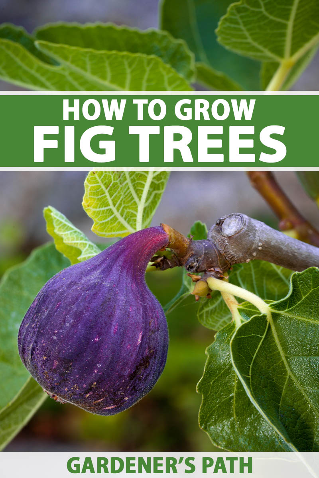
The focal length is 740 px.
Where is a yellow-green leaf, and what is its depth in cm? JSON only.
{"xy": [122, 200], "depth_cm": 28.5}
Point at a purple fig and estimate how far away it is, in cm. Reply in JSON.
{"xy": [99, 328], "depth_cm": 23.9}
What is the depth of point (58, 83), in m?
0.38
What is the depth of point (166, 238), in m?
0.26
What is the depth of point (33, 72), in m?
0.38
